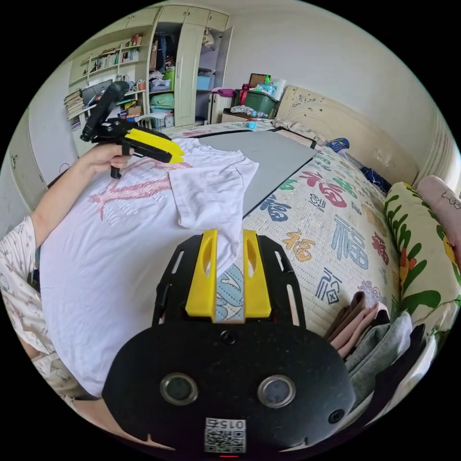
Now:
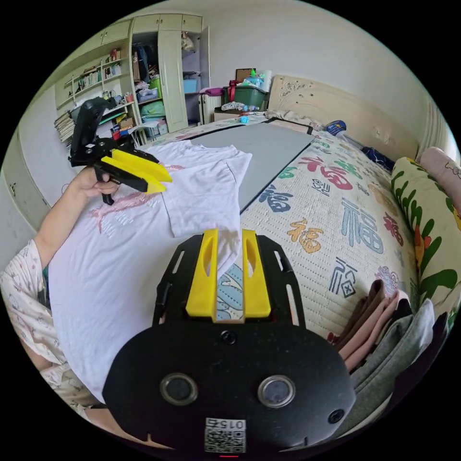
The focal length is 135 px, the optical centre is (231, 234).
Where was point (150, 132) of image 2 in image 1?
[156, 123]
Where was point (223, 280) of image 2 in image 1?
[222, 278]
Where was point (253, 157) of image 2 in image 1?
[259, 166]
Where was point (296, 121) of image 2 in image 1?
[301, 134]
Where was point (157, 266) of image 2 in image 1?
[161, 259]
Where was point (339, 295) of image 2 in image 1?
[324, 301]
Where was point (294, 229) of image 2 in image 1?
[289, 238]
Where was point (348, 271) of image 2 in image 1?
[333, 281]
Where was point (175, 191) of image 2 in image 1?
[184, 188]
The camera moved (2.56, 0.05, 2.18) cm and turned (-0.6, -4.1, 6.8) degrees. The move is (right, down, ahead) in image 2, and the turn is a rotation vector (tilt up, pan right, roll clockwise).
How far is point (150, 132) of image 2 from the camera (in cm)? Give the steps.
Match in image 1: (156, 123)
Lens distortion: too large to triangulate
Depth ~ 209.9 cm
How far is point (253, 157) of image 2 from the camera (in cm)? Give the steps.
Match in image 1: (259, 166)
Lens distortion: too large to triangulate
Depth ~ 48.8 cm
